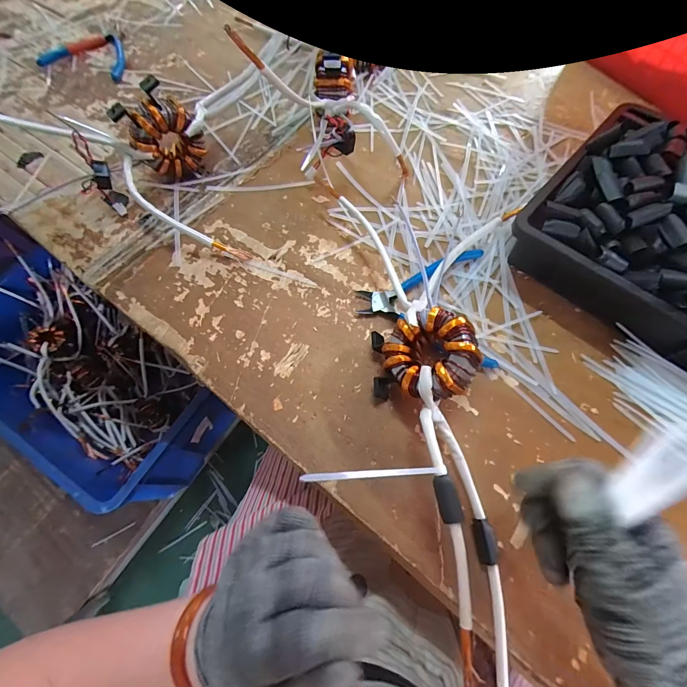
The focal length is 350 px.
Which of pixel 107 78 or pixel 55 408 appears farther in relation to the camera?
pixel 55 408

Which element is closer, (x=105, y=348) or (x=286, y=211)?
(x=286, y=211)

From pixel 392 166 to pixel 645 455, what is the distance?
1.345 feet

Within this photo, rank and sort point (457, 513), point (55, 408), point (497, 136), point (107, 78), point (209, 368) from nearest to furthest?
point (457, 513), point (209, 368), point (497, 136), point (107, 78), point (55, 408)

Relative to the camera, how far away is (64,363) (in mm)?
849

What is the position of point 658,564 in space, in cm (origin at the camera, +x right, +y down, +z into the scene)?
(15.9, 11.2, 17.6)

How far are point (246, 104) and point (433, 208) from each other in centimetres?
32.2

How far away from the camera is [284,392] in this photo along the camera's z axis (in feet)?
1.105

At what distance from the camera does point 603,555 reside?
18.4 centimetres

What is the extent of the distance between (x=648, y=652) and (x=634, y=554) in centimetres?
4.1

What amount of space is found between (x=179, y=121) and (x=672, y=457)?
598 mm

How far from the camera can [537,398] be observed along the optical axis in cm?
32.7

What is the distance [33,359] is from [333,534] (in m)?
0.932

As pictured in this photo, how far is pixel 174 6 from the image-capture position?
2.036ft

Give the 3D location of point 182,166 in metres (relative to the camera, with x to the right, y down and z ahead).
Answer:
(-0.201, -0.220, 0.433)

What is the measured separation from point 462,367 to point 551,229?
0.547 feet

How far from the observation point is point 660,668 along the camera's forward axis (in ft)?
0.535

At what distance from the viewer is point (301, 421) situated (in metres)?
0.327

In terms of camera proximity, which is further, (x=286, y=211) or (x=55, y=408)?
(x=55, y=408)

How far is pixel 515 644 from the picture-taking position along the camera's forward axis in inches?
10.08

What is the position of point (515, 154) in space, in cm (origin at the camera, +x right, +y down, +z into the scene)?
(22.1, -24.3, 44.7)

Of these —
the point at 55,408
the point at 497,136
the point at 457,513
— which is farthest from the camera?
the point at 55,408

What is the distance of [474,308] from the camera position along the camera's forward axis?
365 mm
